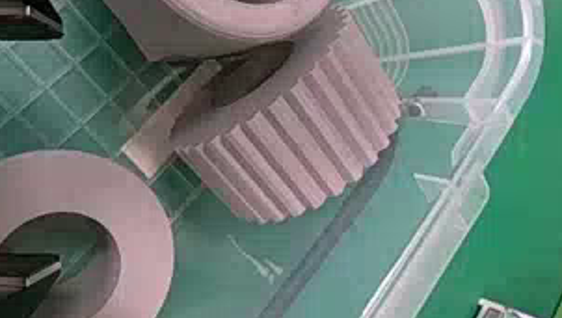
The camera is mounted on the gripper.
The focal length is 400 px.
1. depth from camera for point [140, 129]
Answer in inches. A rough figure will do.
8 inches
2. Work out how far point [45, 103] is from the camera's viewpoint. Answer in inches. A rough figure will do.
7 inches
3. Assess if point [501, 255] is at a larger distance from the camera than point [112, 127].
Yes
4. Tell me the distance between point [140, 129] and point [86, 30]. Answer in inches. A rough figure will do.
2 inches
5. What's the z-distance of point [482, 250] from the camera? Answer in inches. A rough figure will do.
16 inches
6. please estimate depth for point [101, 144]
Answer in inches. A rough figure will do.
8 inches
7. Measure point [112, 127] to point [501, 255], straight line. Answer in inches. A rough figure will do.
16 inches
